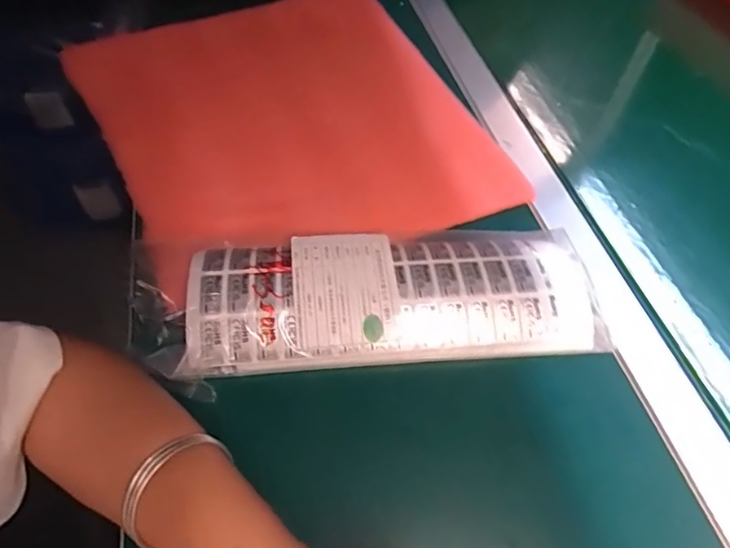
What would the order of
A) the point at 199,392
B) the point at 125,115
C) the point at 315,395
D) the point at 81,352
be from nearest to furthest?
the point at 81,352 → the point at 199,392 → the point at 315,395 → the point at 125,115

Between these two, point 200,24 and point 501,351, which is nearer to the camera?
point 501,351

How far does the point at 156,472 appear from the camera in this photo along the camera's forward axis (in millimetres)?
274

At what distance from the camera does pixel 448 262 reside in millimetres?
393

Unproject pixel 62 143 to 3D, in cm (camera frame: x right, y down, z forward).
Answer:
(-63.3, -27.2, 108.0)

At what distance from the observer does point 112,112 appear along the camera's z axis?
0.871 metres

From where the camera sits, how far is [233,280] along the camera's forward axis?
0.373 meters

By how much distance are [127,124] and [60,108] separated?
0.198 metres

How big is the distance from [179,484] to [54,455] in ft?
0.265

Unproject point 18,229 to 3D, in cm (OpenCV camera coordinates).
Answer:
(-84.5, -10.8, 125.9)

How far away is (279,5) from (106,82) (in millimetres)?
347

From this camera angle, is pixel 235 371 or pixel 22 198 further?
pixel 22 198

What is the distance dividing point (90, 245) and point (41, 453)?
1.180 meters

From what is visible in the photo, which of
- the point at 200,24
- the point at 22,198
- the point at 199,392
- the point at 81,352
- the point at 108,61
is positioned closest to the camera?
the point at 81,352

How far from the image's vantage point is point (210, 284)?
369 millimetres

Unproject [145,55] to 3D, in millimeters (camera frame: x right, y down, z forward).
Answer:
(-299, -298, 704)

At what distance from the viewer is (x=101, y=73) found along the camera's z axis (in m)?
0.786

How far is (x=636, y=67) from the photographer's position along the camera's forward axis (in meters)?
0.977

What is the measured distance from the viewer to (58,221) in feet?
4.159

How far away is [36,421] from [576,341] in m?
0.352

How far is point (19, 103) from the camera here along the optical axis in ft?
3.335

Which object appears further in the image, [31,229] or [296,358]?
[31,229]
